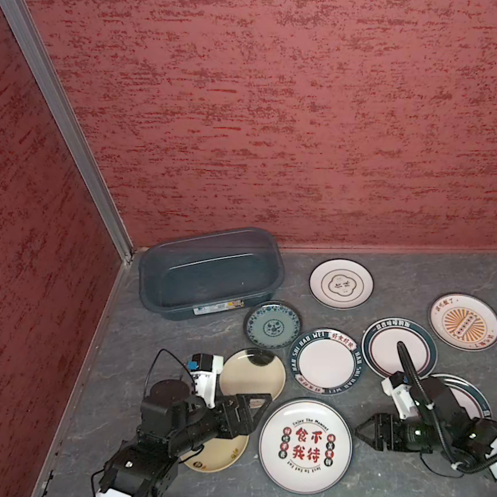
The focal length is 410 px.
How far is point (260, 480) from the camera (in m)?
0.830
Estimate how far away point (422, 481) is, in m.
0.832
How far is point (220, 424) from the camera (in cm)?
69.3
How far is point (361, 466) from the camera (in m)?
0.850
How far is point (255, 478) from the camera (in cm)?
83.2
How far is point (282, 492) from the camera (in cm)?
80.8
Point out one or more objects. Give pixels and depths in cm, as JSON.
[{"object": "large white plate red characters", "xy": [305, 446], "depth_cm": 86.9}, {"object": "blue translucent plastic bin", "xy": [179, 277], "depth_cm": 118.4}, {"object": "white plate green HAO SHI rim", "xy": [322, 361], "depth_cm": 100.4}, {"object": "small teal patterned plate", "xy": [271, 324], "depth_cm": 107.5}, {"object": "white plate orange sunburst", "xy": [466, 321], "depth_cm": 108.4}, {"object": "white plate flower outline", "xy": [341, 283], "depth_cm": 116.2}]
